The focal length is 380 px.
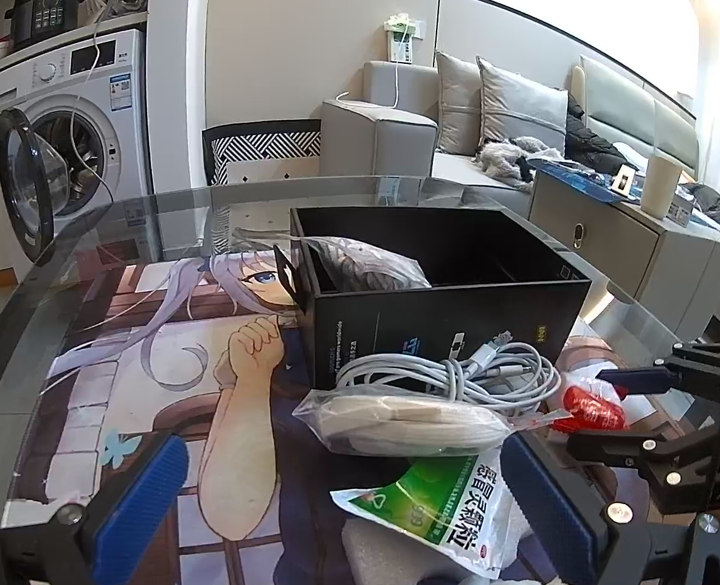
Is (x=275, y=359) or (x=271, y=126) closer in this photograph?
(x=275, y=359)

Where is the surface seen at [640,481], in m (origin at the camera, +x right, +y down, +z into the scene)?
(0.175, 0.110, 0.159)

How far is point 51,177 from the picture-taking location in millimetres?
664

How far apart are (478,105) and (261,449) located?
5.226ft

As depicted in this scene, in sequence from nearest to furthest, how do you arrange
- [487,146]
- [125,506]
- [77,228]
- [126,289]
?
[125,506] < [126,289] < [77,228] < [487,146]

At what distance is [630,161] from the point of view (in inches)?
59.33

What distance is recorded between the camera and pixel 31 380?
7.25 inches

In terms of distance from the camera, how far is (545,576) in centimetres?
11.9

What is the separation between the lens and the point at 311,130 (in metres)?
1.579

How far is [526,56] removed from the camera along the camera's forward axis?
159.6cm

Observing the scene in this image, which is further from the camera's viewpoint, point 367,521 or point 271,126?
point 271,126

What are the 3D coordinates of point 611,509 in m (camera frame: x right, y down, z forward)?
(0.059, 0.048, 0.061)

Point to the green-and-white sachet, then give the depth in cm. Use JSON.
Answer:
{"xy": [446, 498], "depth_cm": 12.5}

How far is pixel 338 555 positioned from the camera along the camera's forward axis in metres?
0.131

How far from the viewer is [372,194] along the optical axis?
612 millimetres

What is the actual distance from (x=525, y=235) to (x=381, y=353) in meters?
0.161

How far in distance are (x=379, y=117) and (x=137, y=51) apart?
29.74 inches

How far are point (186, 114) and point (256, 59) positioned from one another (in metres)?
0.609
